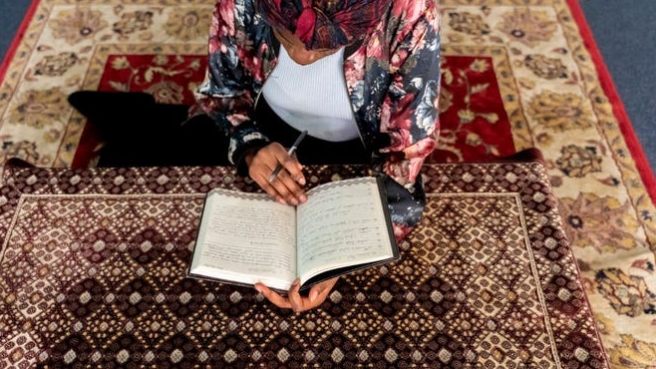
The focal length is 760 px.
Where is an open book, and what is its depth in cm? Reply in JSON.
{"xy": [294, 234], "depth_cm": 111.7}
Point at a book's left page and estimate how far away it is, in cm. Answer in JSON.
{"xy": [245, 240], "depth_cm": 108.8}
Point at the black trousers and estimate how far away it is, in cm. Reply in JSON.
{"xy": [191, 134], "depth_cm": 148.9}
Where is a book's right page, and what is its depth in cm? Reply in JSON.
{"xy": [343, 227], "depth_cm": 107.8}
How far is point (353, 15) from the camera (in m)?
0.964
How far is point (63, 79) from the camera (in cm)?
188.8
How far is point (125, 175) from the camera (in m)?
1.286
